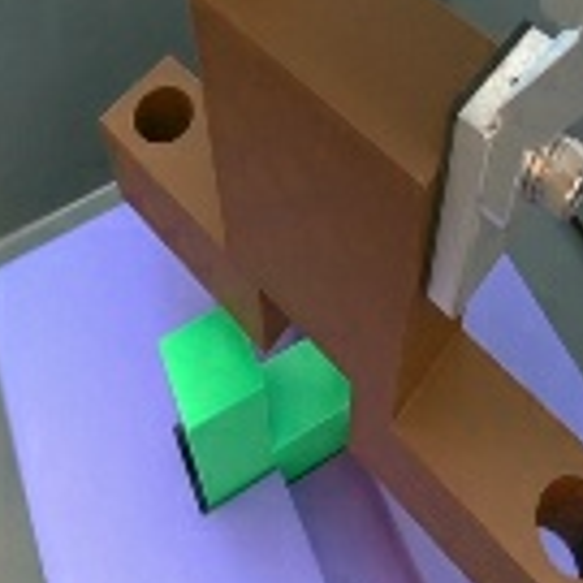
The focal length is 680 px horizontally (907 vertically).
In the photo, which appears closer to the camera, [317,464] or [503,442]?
[503,442]

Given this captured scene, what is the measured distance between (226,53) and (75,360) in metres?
0.198

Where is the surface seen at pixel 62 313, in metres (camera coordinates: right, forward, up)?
(-0.106, 0.315, -0.008)

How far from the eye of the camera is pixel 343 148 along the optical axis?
0.121m

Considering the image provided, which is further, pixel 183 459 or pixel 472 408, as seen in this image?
pixel 183 459

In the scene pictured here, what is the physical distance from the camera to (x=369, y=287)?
13.9cm

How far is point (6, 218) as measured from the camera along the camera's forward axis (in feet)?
1.294

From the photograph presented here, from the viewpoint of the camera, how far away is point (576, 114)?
0.336ft

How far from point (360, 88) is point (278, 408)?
0.175 m

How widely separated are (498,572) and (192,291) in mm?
188

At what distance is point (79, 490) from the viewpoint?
0.915 feet

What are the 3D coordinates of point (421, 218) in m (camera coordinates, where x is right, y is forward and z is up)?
(0.022, 0.114, 0.009)

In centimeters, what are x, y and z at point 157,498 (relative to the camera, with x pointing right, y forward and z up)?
(-5.5, 27.7, -6.4)

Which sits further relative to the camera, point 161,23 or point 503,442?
point 161,23

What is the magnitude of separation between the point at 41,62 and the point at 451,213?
30.8 centimetres

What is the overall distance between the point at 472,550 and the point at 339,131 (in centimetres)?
9.6

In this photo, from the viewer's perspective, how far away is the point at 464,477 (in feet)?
0.534

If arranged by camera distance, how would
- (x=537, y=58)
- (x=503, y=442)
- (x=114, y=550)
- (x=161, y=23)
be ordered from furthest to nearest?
(x=161, y=23), (x=114, y=550), (x=503, y=442), (x=537, y=58)

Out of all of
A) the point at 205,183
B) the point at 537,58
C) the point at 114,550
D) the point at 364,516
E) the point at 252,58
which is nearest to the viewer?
the point at 537,58

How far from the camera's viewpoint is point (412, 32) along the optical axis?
124mm

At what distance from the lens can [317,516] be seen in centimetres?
29.2

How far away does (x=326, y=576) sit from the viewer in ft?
0.921

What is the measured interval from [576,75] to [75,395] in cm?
24.8
